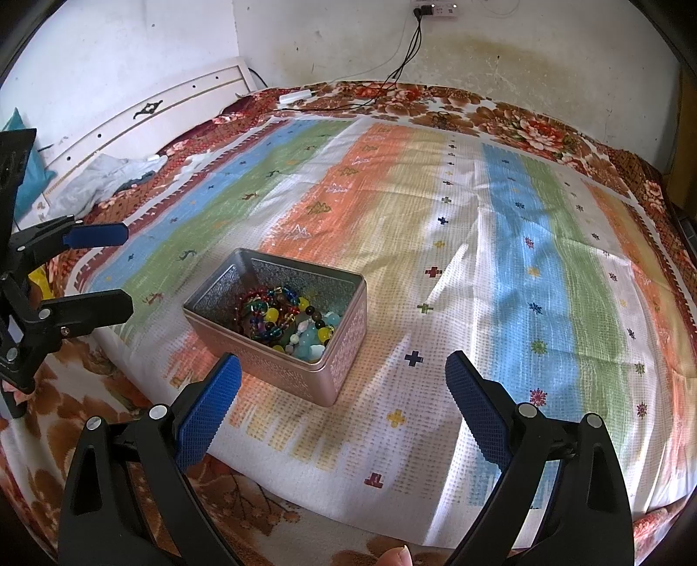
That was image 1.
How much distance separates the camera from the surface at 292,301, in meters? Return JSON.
{"answer_m": 0.258}
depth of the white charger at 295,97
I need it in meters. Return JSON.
{"answer_m": 0.922}
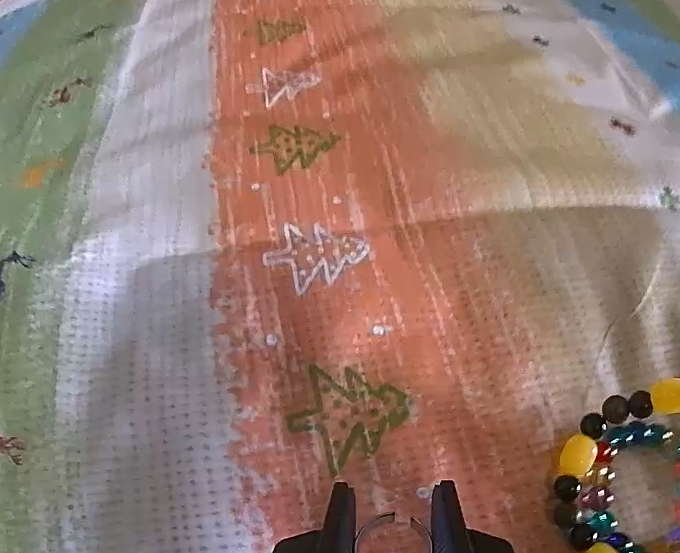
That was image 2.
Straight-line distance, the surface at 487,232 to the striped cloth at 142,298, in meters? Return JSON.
{"answer_m": 0.144}
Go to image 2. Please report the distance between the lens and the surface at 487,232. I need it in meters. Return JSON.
{"answer_m": 0.207}
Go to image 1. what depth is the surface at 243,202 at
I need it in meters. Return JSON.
{"answer_m": 0.429}
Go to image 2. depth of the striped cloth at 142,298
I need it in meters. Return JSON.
{"answer_m": 0.184}
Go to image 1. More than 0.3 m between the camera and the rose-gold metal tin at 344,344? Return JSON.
{"answer": false}
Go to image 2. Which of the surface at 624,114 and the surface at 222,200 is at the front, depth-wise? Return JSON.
{"answer": "surface at 222,200"}
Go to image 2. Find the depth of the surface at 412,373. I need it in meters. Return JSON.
{"answer_m": 0.169}
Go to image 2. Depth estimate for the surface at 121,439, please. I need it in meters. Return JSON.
{"answer_m": 0.149}
